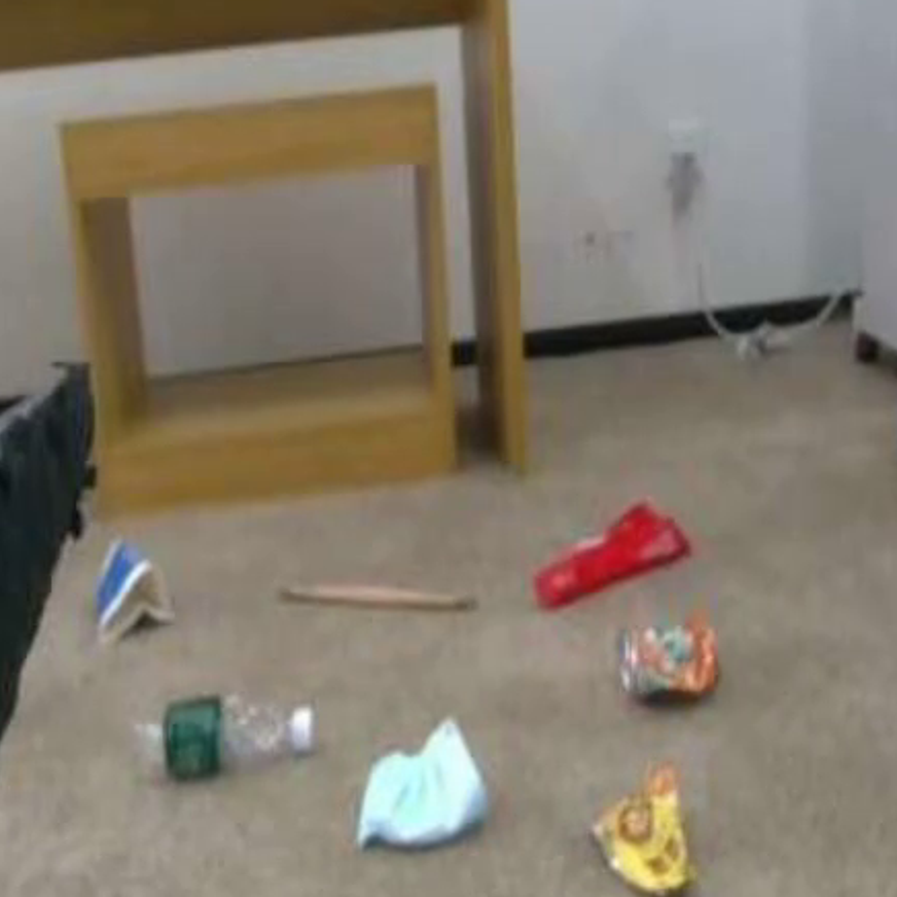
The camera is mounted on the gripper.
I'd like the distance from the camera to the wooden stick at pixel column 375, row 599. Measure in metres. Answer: 1.267 m
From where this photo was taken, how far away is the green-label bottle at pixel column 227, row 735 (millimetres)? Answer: 992 mm
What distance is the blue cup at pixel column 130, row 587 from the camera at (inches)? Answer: 49.1 in
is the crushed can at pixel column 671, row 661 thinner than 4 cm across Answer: Nope
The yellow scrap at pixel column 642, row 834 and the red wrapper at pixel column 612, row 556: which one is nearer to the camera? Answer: The yellow scrap
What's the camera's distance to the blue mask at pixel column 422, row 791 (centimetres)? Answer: 88.2 cm
